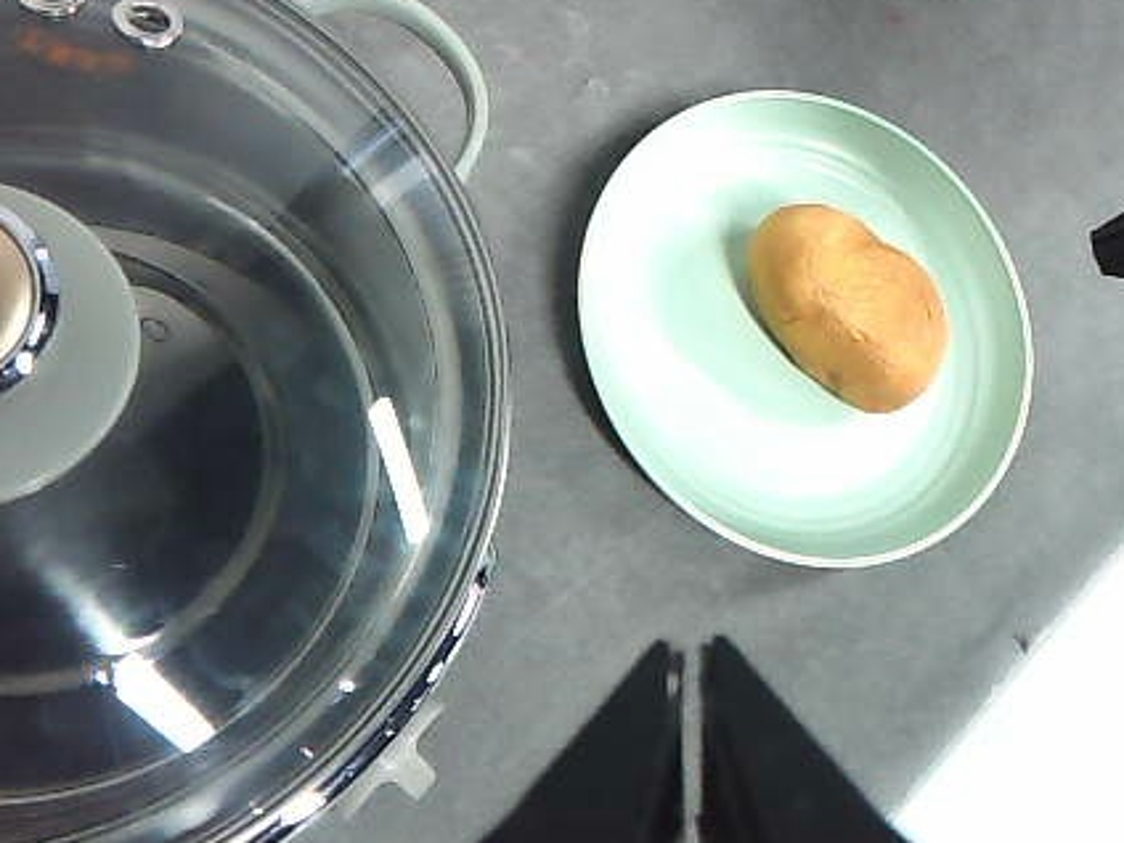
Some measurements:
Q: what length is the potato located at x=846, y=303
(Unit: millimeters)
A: 92 millimeters
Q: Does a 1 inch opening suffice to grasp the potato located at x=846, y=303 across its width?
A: No
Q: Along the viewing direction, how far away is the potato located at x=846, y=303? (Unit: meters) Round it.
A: 0.48 meters
